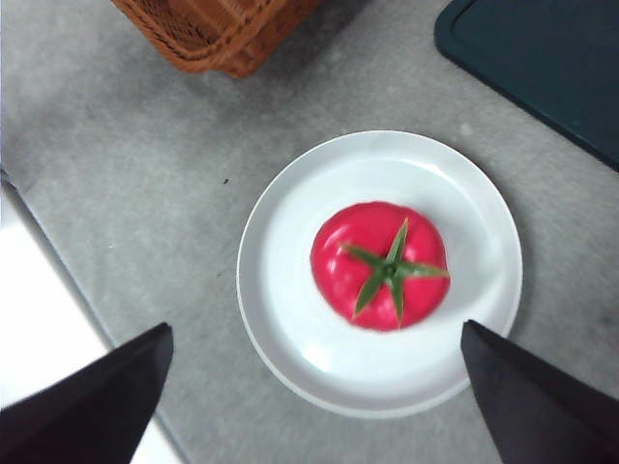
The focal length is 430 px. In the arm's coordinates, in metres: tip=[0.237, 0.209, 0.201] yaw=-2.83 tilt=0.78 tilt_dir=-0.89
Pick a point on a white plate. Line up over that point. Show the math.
White plate: pixel (353, 371)
Where the gripper would land: (406, 366)
Error right in the picture: about -0.034 m
Error up in the picture: about -0.004 m
Picture right, in the arm's axes = (cos(yaw), sin(yaw)) = (cos(-2.83), sin(-2.83)) = (-0.952, -0.307)
Picture up, in the arm's axes = (-sin(yaw), cos(yaw)) = (0.307, -0.952)
Move = error right * picture right + error up * picture up = -0.034 * (-0.952, -0.307) + (-0.004) * (0.307, -0.952) = (0.031, 0.014) m
Target = tip + move = (0.237, 0.209) + (0.031, 0.014) = (0.268, 0.223) m
Length of the move = sqrt(0.031^2 + 0.014^2) = 0.034 m
Already lined up (within 0.02 m)? 0.034 >= 0.02, so no
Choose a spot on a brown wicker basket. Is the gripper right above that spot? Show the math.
Brown wicker basket: pixel (228, 36)
Where the gripper would land: (406, 366)
Error right in the picture: about -0.103 m
Error up in the picture: about 0.223 m
Picture right, in the arm's axes = (cos(yaw), sin(yaw)) = (cos(-2.83), sin(-2.83)) = (-0.952, -0.307)
Picture up, in the arm's axes = (-sin(yaw), cos(yaw)) = (0.307, -0.952)
Move = error right * picture right + error up * picture up = -0.103 * (-0.952, -0.307) + 0.223 * (0.307, -0.952) = (0.167, -0.181) m
Target = tip + move = (0.237, 0.209) + (0.167, -0.181) = (0.404, 0.028) m
Length of the move = sqrt(0.167^2 + (-0.181)^2) = 0.246 m
Lined up (within 0.02 m)? 0.246 >= 0.02, so no
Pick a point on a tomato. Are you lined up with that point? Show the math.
Tomato: pixel (379, 266)
Where the gripper would land: (406, 366)
Error right in the picture: about -0.003 m
Error up in the picture: about 0.049 m
Picture right, in the arm's axes = (cos(yaw), sin(yaw)) = (cos(-2.83), sin(-2.83)) = (-0.952, -0.307)
Picture up, in the arm's axes = (-sin(yaw), cos(yaw)) = (0.307, -0.952)
Move = error right * picture right + error up * picture up = -0.003 * (-0.952, -0.307) + 0.049 * (0.307, -0.952) = (0.018, -0.046) m
Target = tip + move = (0.237, 0.209) + (0.018, -0.046) = (0.255, 0.163) m
Length of the move = sqrt(0.018^2 + (-0.046)^2) = 0.049 m
Lined up (within 0.02 m)? 0.049 >= 0.02, so no
